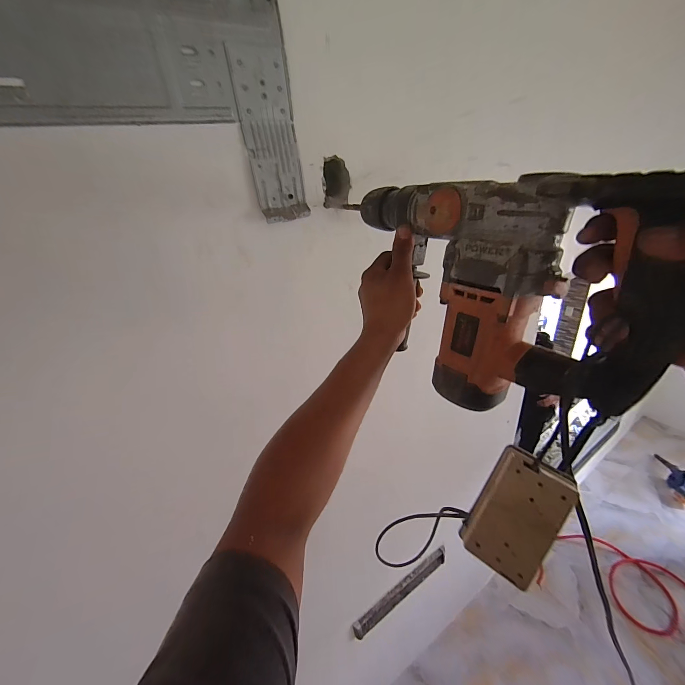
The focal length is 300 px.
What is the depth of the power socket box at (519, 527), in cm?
30.0
